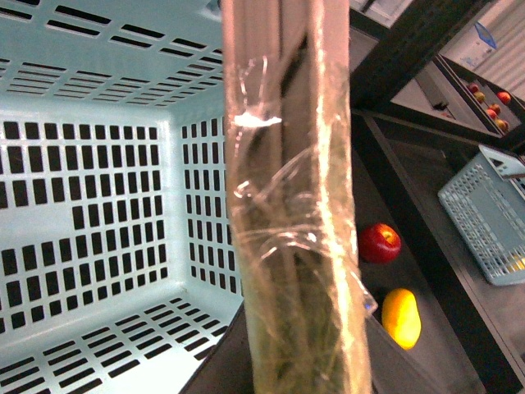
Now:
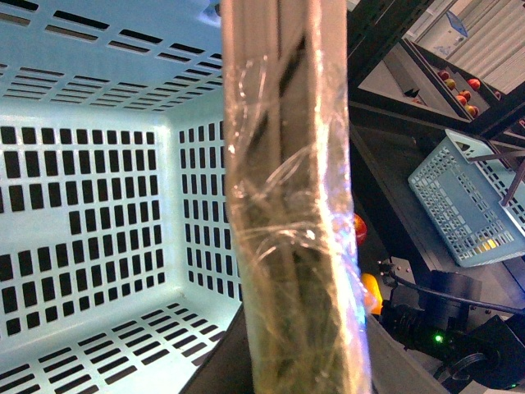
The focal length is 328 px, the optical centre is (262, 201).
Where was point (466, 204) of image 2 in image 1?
[499, 221]
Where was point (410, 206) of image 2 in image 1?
[440, 221]
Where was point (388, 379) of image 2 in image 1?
on the gripper
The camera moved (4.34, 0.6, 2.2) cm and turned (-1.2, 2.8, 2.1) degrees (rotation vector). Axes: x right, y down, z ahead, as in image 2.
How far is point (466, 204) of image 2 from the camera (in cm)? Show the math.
Same point in image 1: (499, 221)
Lens distortion: small
Without the rotation = (499, 221) rotated by (1.2, -2.8, -2.1) degrees = (476, 205)
Parallax in x = 476 − 466 = 10 px
Pixels from centre = 476 − 262 = 214 px
Depth = (focal length × move right − pixels from centre × move ahead) / parallax = (328 × 4.34 − 214 × 2.2) / 10 = (1423.52 − 470.8) / 10 = 952.72 / 10 = 95.3 cm
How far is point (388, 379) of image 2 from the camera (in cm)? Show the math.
Same point in image 1: it moves with the camera, so can't triangulate
Estimated depth ≈ 5.7 cm
